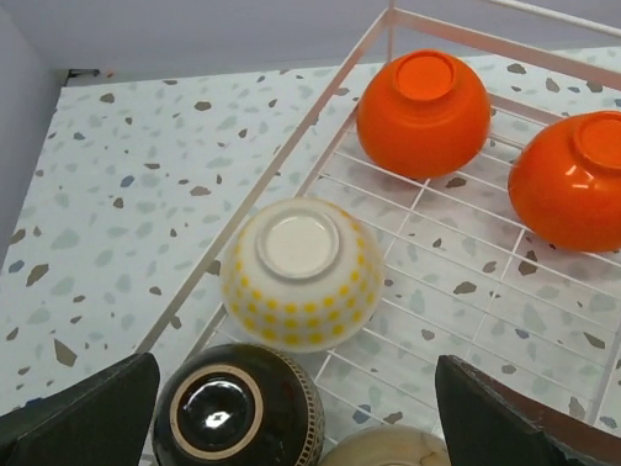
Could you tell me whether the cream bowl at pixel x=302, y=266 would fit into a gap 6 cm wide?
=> nope
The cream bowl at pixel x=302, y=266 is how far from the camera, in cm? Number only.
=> 30.4
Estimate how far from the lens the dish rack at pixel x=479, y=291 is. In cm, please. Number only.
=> 39.4
